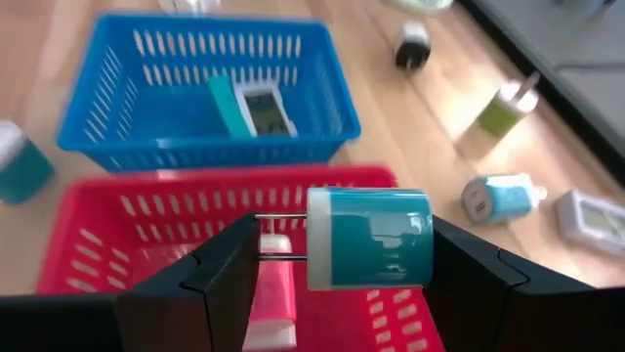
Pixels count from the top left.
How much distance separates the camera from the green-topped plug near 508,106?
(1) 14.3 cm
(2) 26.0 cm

2

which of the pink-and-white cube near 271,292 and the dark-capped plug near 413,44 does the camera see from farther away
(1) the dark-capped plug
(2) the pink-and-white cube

1

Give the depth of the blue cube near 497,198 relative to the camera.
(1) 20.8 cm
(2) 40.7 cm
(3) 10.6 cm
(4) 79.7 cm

1

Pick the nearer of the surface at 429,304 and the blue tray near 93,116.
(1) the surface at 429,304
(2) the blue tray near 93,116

1

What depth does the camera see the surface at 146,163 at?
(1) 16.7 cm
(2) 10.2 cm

1

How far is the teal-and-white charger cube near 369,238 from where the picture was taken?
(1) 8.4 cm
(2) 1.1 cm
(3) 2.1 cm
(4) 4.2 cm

1

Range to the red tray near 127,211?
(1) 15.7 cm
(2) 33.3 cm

1

